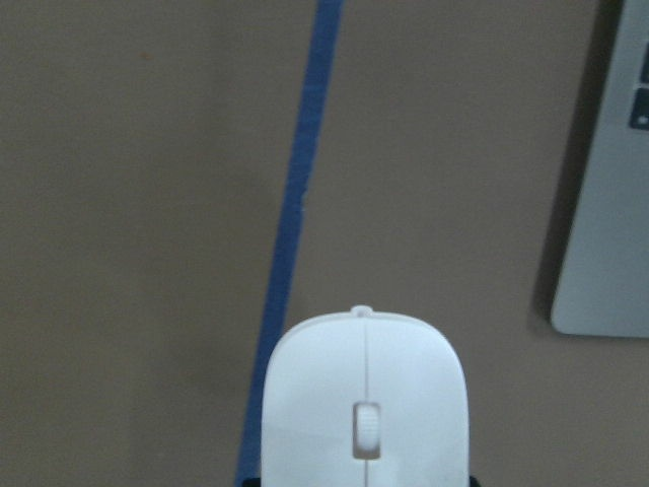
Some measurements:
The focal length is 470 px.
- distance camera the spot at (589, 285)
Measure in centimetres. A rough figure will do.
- 22 cm
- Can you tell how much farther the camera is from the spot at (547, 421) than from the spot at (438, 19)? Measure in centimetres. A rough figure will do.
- 5 cm
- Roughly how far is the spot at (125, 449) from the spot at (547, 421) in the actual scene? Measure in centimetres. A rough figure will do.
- 21 cm
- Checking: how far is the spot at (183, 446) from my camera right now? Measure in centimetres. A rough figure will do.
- 21 cm
